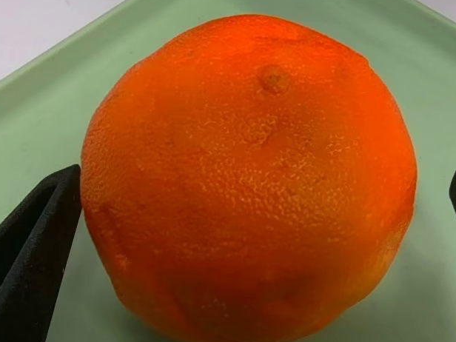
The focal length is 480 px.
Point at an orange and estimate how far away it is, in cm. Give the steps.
Position in the image: (251, 183)
Opposite edges: (97, 250), (401, 114)
Size in pixels = sqrt((401 - 97)^2 + (250 - 114)^2) = 333 px
Real size: about 6.3 cm
Distance from the camera = focal length * real size / size in pixels = 480 * 6.3 / 333 = 9.1 cm
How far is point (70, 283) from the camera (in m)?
0.141
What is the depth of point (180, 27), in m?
0.194
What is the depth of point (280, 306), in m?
0.090
